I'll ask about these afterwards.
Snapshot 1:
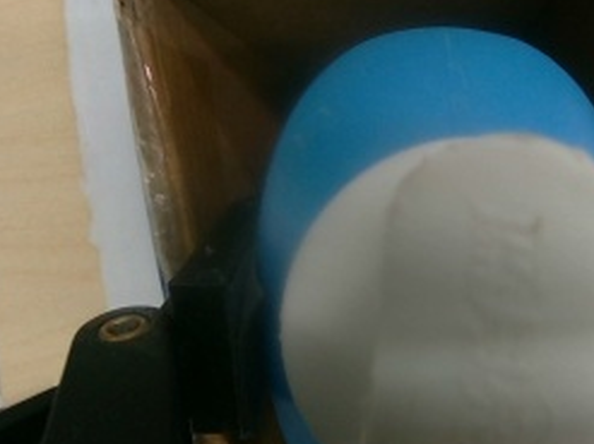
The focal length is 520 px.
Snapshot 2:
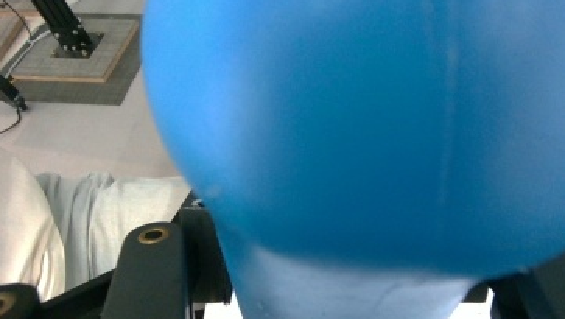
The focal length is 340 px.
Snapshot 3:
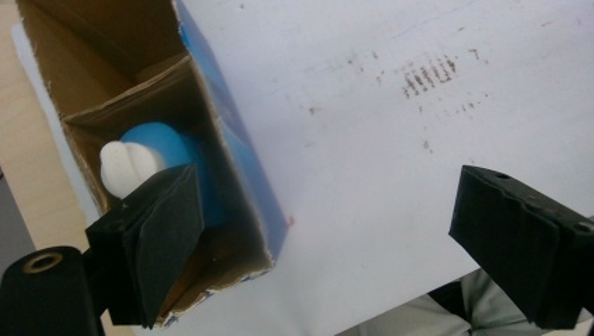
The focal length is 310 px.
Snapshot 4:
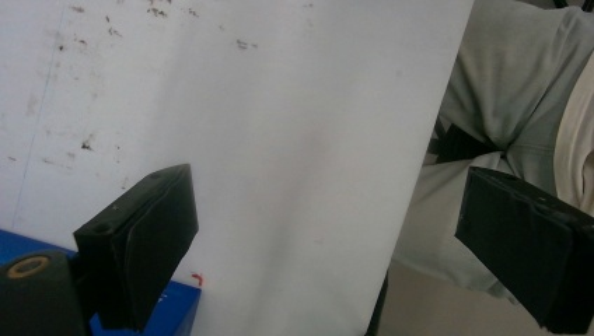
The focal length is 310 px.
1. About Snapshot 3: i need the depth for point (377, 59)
about 37.0cm
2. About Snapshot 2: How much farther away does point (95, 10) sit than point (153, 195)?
about 127.3cm
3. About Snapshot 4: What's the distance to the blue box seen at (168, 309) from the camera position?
about 21.3cm
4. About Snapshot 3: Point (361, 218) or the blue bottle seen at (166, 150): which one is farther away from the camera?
point (361, 218)
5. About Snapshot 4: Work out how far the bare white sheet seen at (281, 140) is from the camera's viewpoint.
about 23.8cm
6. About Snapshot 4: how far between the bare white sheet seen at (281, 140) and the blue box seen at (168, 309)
about 14.6cm
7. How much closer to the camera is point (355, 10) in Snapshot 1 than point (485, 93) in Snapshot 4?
27.1cm
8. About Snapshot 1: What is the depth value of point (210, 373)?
about 7.9cm
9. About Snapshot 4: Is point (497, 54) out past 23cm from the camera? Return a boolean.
true
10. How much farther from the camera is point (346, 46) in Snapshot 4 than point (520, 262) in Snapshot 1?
17.7cm
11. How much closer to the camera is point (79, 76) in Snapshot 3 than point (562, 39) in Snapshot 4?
10.0cm
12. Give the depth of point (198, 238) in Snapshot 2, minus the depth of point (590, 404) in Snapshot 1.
2.6cm
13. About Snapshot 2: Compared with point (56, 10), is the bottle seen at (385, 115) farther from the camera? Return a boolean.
false
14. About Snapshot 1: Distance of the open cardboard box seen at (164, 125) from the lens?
about 10.0cm
